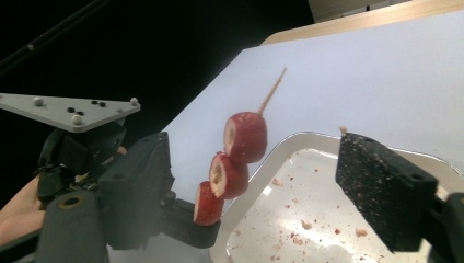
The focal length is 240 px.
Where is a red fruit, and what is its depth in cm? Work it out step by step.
Location: (208, 204)
Opposite edges: (196, 202), (222, 205)
Span in pixels = √((222 − 196)² + (205 − 202)²) = 26 px
Real span ≈ 1.7 cm
Depth = focal length × real span / span in pixels = 240 × 1.7 / 26 = 15.7 cm
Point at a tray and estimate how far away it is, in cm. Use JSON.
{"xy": [293, 221], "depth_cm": 19.5}
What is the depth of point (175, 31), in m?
1.052
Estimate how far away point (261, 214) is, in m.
0.219
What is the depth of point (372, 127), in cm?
22.3
